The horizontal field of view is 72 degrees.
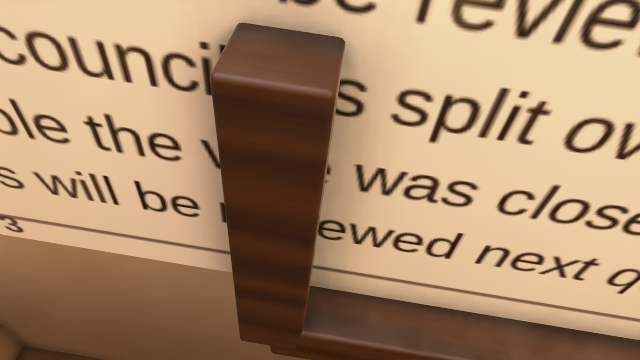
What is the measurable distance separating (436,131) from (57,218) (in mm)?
346

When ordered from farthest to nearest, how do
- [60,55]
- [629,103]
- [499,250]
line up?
[499,250], [60,55], [629,103]

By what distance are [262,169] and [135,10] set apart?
11.0 cm

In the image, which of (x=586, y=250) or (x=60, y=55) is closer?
(x=60, y=55)

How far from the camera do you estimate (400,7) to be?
217mm

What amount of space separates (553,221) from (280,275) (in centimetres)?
20.2

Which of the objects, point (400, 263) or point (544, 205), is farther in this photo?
point (400, 263)

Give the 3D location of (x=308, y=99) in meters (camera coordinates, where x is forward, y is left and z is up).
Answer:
(0.203, 0.005, 0.037)

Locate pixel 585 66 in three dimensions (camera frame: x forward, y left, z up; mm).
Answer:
(227, -137, 59)

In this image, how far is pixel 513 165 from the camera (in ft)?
0.926

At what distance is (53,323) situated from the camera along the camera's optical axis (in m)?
0.970

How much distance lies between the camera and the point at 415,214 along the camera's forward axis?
1.086 ft

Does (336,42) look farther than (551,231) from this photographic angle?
No

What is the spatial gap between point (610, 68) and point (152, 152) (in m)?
0.290

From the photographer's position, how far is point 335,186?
0.320 meters

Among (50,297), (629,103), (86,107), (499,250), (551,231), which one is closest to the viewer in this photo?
(629,103)

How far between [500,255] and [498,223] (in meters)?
0.042

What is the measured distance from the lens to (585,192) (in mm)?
291

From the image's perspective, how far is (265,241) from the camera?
0.295 m

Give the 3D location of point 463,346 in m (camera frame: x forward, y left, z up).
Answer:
(0.405, -0.133, -0.154)

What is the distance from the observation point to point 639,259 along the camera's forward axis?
33.5 cm

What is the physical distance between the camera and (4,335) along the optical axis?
3.400 feet

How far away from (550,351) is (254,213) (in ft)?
1.056
